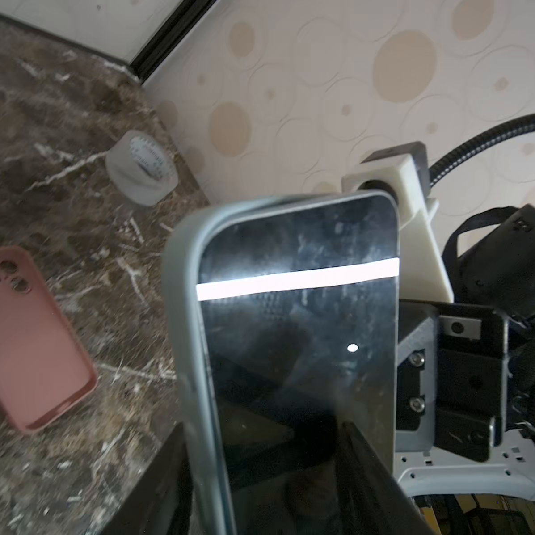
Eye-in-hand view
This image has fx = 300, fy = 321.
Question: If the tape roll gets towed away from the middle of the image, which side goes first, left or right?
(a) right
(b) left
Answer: (b)

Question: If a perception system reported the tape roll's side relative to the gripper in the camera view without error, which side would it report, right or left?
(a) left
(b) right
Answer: (a)

